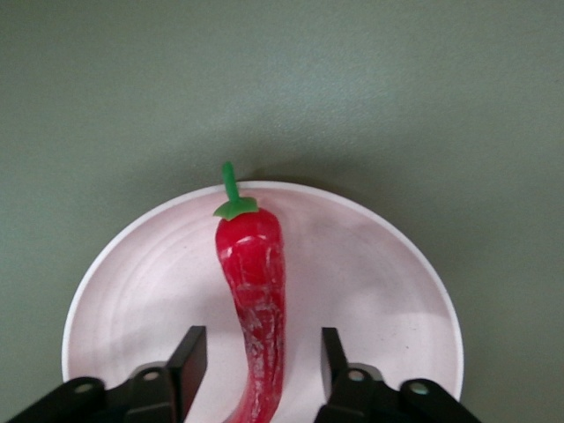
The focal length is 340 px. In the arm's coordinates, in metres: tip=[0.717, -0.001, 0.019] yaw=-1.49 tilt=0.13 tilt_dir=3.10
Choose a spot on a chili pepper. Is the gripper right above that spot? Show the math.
Chili pepper: at (249, 244)
Where the gripper would land: (263, 344)
Offset right in the picture: about -0.004 m
Offset up in the picture: about 0.054 m
Picture right, in the arm's axes = (cos(yaw), sin(yaw)) = (cos(-1.49), sin(-1.49)) = (0.081, -0.997)
Picture up, in the arm's axes = (-sin(yaw), cos(yaw)) = (0.997, 0.081)
Move = offset right * picture right + offset up * picture up = -0.004 * (0.081, -0.997) + 0.054 * (0.997, 0.081) = (0.054, 0.008) m
Goal = tip + move = (0.717, -0.001) + (0.054, 0.008) = (0.771, 0.007) m
Length of the move = sqrt(0.054^2 + 0.008^2) = 0.055 m
Lined up (within 0.02 m)? 0.055 >= 0.02, so no
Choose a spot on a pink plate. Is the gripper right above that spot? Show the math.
Pink plate: at (361, 281)
Where the gripper would land: (263, 344)
Offset right in the picture: about 0.050 m
Offset up in the picture: about 0.024 m
Picture right, in the arm's axes = (cos(yaw), sin(yaw)) = (cos(-1.49), sin(-1.49)) = (0.081, -0.997)
Picture up, in the arm's axes = (-sin(yaw), cos(yaw)) = (0.997, 0.081)
Move = offset right * picture right + offset up * picture up = 0.050 * (0.081, -0.997) + 0.024 * (0.997, 0.081) = (0.028, -0.048) m
Goal = tip + move = (0.717, -0.001) + (0.028, -0.048) = (0.745, -0.049) m
Length of the move = sqrt(0.028^2 + (-0.048)^2) = 0.056 m
Lined up (within 0.02 m)? 0.056 >= 0.02, so no
